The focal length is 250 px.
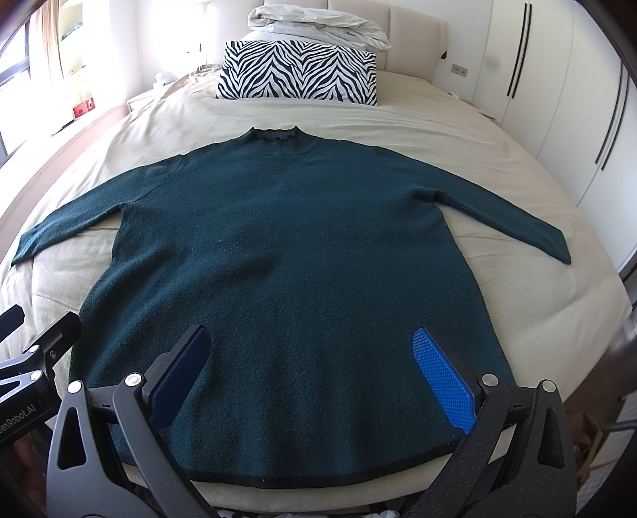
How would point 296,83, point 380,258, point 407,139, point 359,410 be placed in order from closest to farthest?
point 359,410
point 380,258
point 407,139
point 296,83

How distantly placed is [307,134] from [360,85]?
0.536 metres

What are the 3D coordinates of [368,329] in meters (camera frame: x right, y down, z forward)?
(0.057, 0.074, 0.237)

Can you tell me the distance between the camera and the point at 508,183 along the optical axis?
51.4 centimetres

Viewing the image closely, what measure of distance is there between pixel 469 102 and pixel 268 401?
2.256m

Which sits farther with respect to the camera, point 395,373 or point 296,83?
point 296,83

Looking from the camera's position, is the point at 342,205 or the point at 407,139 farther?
the point at 407,139

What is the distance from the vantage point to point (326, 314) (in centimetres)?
24.3

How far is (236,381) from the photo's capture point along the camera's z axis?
7.34 inches

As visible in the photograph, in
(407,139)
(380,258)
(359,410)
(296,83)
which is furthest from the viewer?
(296,83)

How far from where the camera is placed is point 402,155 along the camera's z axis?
0.499 meters

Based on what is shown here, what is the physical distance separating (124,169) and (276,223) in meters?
0.393

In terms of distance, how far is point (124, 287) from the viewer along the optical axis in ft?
0.729

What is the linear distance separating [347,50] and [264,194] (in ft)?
3.008

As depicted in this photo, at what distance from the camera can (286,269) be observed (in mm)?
268

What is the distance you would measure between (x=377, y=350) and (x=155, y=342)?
0.216m

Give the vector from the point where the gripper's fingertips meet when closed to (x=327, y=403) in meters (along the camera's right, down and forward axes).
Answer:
(0.013, 0.091, 0.058)

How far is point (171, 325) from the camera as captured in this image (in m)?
0.205

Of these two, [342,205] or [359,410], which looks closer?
[359,410]

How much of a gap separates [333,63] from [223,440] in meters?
1.142

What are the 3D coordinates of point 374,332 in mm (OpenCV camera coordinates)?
(63, 77, 236)

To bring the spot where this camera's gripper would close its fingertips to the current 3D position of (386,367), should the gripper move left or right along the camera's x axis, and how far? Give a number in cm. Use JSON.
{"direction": "right", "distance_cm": 7.0}

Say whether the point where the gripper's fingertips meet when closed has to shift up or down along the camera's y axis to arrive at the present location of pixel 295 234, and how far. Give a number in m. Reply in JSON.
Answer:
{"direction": "up", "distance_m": 0.064}

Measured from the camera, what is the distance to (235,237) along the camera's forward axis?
0.288m

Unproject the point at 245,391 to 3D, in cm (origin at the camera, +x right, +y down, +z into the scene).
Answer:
(-5.7, 11.6, 18.3)

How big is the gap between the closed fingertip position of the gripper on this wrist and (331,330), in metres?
0.111

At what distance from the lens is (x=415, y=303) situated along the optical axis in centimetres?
26.1
